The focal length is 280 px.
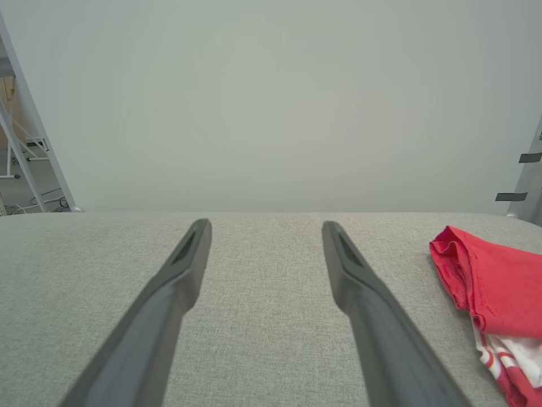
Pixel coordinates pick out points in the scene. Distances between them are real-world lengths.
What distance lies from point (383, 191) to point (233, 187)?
36.9 centimetres

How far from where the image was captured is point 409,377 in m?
0.057

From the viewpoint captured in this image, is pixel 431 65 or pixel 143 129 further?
pixel 143 129

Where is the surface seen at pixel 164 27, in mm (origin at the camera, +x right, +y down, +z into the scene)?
(-227, -374, 567)

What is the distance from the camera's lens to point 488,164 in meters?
0.621

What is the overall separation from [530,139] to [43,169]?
113.93 inches

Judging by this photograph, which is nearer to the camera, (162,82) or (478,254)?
(478,254)

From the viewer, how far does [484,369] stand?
21.8 cm

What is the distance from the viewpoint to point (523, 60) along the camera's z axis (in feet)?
1.716

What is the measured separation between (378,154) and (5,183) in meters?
2.623

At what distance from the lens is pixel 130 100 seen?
647 mm

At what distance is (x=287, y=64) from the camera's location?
572 mm

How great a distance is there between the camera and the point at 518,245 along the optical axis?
37.3 centimetres

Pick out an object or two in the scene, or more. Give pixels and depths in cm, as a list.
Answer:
- garment (522,288): 25.6 cm

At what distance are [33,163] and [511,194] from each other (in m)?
3.203

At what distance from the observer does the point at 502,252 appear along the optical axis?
29.8 cm

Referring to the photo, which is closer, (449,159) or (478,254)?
(478,254)

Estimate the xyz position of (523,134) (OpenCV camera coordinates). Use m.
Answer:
(0.525, -0.144, 0.584)
